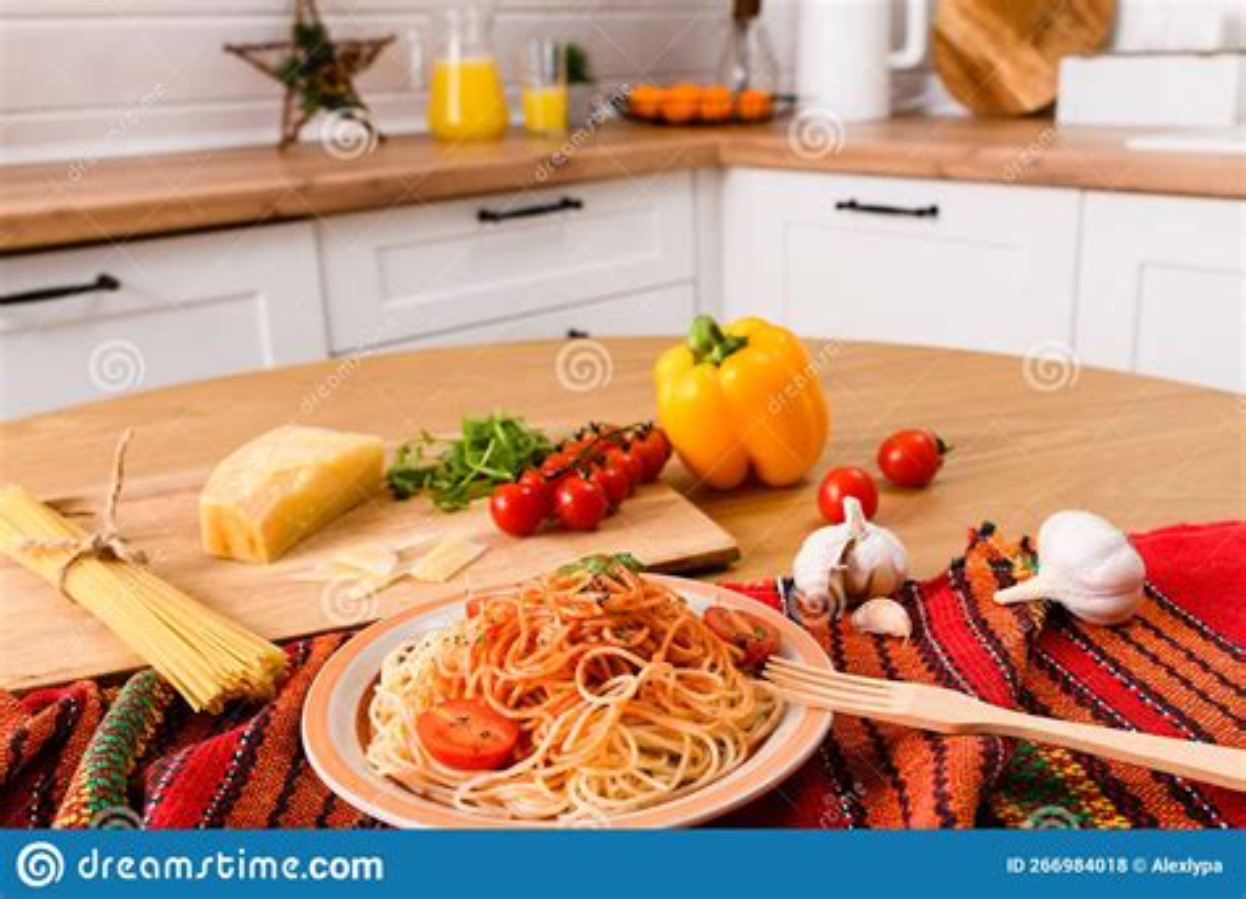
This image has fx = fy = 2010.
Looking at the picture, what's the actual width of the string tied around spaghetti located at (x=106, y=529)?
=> 5.9 cm
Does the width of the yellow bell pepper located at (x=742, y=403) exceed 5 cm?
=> yep
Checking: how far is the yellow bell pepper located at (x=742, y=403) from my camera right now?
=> 114.5 cm
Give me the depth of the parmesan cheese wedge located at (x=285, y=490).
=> 106.4 cm
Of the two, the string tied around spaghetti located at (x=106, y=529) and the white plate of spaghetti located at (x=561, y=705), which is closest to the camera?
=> the white plate of spaghetti
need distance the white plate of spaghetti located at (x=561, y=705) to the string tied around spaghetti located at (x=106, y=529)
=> 30.6 cm
